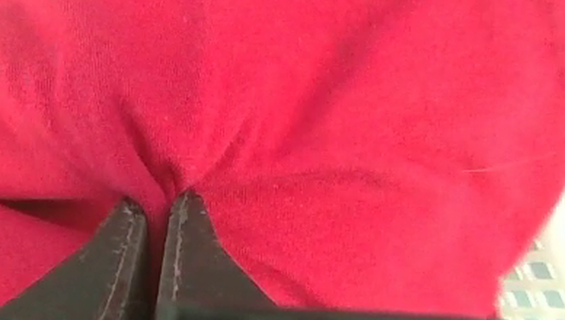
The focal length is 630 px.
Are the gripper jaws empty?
No, fabric is pinched between them.
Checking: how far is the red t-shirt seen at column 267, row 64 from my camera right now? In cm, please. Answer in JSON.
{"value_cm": 14.5}
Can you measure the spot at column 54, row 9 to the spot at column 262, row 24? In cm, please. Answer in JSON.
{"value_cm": 4.9}
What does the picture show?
A gripper's two dark jaws are pinching a piece of bright red fabric.
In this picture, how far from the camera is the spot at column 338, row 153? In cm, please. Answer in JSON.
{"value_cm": 14.8}
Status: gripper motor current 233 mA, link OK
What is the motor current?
The gripper motor current is 233 mA.
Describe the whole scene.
Bright red fabric fills most of the view, with creases spreading out from where two dark gripper jaws pinch it. At the lower right, a pale surface with a grid of greyish squares shows past the edge of the cloth.
